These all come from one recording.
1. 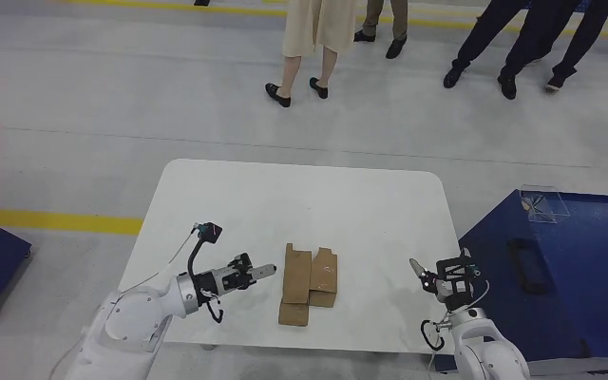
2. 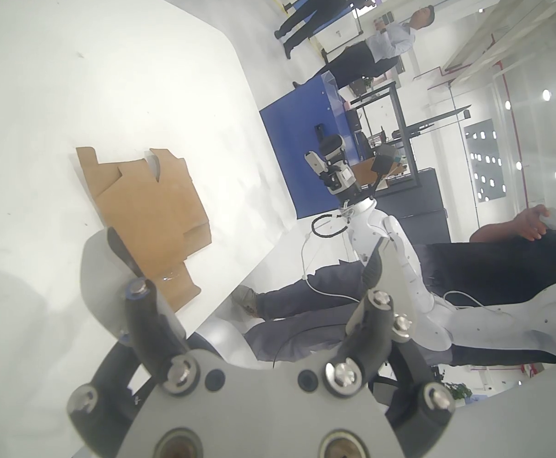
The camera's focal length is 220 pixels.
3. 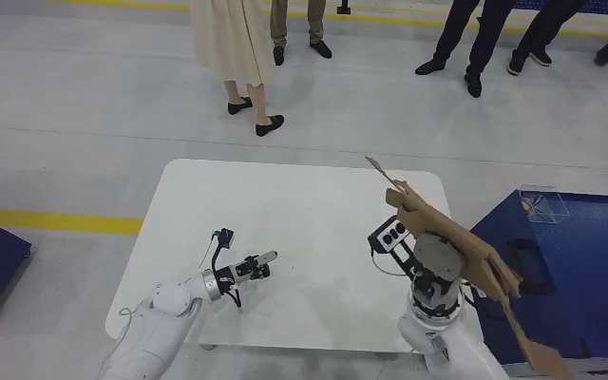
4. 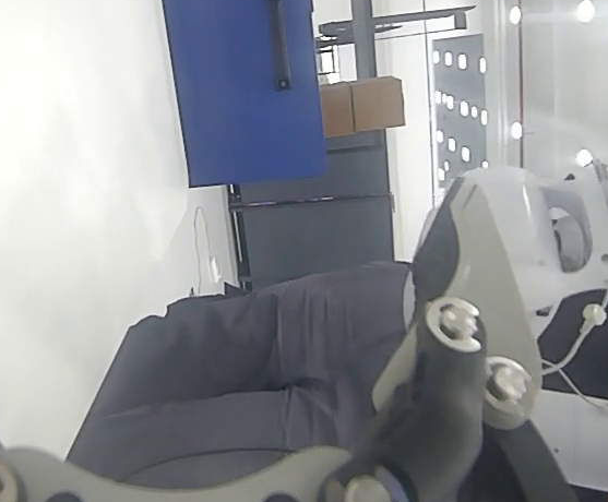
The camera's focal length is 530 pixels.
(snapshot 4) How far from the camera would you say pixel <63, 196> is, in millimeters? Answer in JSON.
{"estimate_mm": 304}
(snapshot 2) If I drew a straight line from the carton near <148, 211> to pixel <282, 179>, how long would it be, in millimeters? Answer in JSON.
{"estimate_mm": 477}
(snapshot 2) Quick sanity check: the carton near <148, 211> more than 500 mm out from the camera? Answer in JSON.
{"estimate": false}
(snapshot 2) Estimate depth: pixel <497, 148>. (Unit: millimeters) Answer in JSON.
{"estimate_mm": 4469}
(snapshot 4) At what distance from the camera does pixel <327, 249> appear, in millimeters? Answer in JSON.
{"estimate_mm": 4376}
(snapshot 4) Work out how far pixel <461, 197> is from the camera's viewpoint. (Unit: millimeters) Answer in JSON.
{"estimate_mm": 122}
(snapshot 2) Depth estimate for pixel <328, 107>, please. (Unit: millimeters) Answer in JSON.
{"estimate_mm": 659}
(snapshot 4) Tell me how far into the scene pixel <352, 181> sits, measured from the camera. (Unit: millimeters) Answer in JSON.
{"estimate_mm": 4296}
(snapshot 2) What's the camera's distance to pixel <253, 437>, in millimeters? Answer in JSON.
{"estimate_mm": 47}
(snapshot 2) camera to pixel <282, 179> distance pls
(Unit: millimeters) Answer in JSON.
{"estimate_mm": 697}
